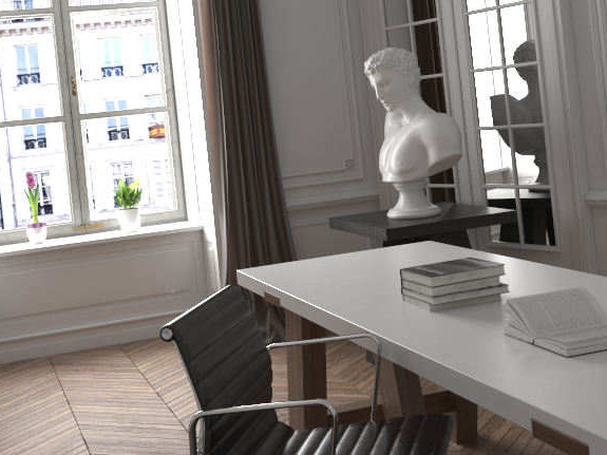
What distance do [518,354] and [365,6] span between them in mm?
4036

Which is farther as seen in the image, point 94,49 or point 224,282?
point 94,49

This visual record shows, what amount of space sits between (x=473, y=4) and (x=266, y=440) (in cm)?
347

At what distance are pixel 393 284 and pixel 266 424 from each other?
2.97ft

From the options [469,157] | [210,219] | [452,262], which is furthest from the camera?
[210,219]

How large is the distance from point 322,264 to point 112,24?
591 cm

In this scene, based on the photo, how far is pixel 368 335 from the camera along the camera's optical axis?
258cm

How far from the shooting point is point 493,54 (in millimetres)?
5235

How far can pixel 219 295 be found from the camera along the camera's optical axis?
250 centimetres

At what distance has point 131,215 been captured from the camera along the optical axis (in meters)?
6.11

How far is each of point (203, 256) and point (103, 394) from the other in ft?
4.86

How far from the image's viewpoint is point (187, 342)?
2191mm

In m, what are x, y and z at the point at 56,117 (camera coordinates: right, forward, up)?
(-1.66, 6.13, 0.73)

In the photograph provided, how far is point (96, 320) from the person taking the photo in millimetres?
6038

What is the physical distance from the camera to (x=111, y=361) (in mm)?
5657

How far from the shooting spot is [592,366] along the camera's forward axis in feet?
7.16

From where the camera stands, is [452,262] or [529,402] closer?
[529,402]

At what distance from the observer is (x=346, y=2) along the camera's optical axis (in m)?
6.09

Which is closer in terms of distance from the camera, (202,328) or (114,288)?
(202,328)

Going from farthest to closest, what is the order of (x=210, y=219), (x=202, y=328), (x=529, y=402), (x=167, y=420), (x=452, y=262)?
(x=210, y=219) → (x=167, y=420) → (x=452, y=262) → (x=202, y=328) → (x=529, y=402)

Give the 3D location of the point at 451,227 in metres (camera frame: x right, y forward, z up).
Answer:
(0.75, 4.84, 0.01)

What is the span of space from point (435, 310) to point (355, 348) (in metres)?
2.64

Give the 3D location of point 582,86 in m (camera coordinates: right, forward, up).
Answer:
(1.44, 4.88, 0.74)
